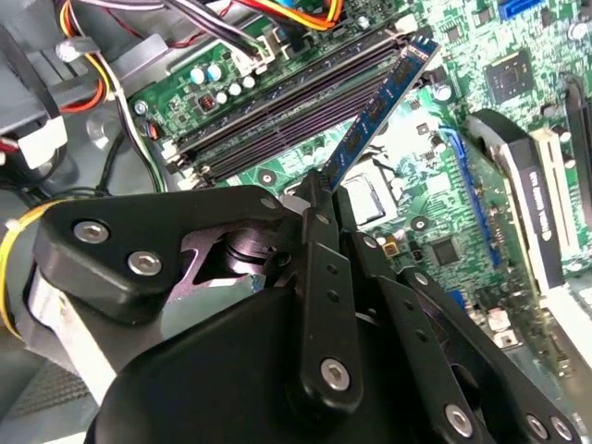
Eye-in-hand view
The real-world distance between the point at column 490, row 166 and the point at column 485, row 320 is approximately 15.3 cm.
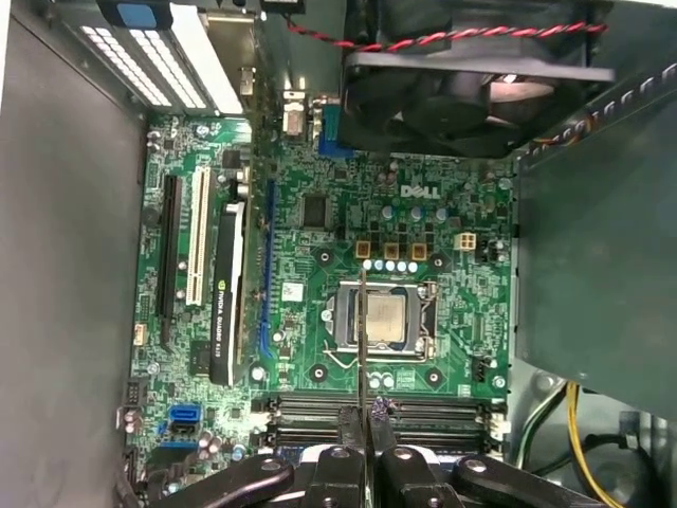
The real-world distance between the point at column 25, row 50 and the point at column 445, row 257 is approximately 24.1 cm.
